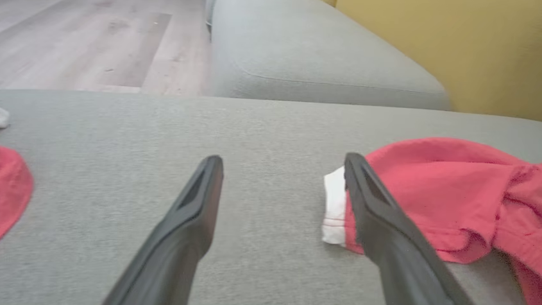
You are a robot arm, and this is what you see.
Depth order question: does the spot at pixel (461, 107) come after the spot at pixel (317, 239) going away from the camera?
Yes.
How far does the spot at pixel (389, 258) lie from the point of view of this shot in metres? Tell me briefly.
Approximately 0.073m.
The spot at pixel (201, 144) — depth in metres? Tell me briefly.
Approximately 0.325m.
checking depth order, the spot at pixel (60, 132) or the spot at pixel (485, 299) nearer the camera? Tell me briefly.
The closer one is the spot at pixel (485, 299).
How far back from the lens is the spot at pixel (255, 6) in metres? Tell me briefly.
It's about 1.068m away.
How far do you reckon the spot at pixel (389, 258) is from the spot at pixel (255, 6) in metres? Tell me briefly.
Best guess: 1.133m.
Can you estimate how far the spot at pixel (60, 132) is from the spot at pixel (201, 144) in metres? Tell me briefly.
0.141m
